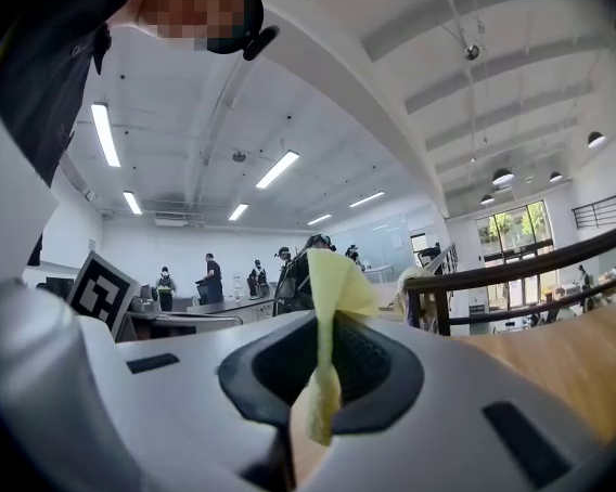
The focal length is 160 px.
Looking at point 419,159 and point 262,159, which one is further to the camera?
point 262,159

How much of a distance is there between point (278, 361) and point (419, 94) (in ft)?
12.201

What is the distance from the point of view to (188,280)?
430.9 centimetres

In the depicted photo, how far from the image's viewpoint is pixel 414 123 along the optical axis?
7.554 ft

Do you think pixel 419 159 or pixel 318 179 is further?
pixel 318 179

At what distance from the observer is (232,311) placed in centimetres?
199.1

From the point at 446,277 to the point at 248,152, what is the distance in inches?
144.55

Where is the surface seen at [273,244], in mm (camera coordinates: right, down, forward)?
(-1281, -53, 6100)

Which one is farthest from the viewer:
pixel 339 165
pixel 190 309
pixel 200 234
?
pixel 200 234

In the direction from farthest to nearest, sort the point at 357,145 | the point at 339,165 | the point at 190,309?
1. the point at 339,165
2. the point at 357,145
3. the point at 190,309

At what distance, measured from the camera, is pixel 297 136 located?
9.108 ft

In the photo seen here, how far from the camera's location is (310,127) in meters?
2.582

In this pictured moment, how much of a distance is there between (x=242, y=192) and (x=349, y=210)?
375.2cm

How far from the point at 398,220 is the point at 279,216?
4261 mm

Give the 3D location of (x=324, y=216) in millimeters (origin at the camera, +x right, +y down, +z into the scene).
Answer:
(639, -1146, 6152)

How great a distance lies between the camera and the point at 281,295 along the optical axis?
1473mm

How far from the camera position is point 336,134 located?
283.8 centimetres

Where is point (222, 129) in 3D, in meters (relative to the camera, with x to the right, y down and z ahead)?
(-1.423, -1.818, 2.117)

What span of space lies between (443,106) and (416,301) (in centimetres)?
360.8

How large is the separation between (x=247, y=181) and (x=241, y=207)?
73.7 centimetres

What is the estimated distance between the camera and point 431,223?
416.3 cm

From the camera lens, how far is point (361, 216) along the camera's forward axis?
5.582m

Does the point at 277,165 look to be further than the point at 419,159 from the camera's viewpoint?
Yes
